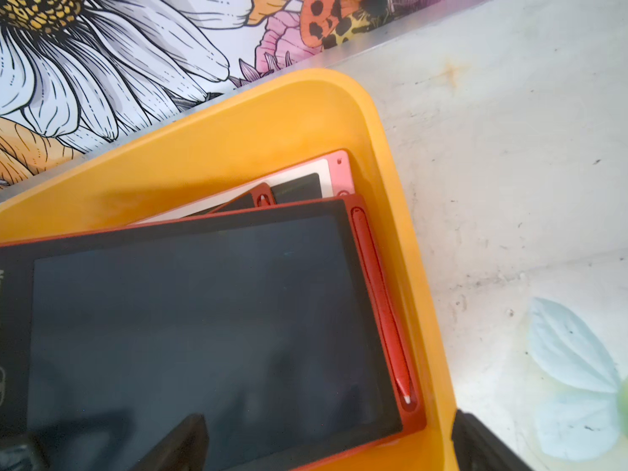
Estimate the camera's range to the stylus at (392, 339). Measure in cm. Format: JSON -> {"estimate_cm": 17.7}
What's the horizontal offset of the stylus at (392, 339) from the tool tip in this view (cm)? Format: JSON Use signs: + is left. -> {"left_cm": -3.8}
